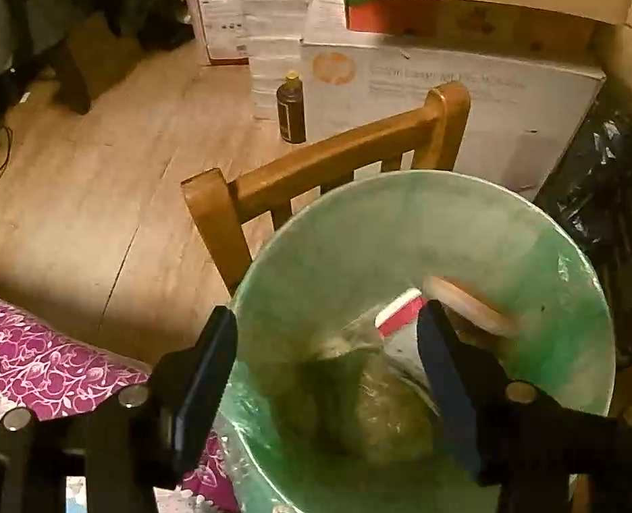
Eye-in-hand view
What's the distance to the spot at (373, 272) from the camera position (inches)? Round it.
roughly 14 inches

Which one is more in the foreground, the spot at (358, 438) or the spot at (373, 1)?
the spot at (358, 438)

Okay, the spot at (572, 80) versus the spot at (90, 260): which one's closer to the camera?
the spot at (572, 80)

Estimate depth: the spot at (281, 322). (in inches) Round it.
roughly 12 inches

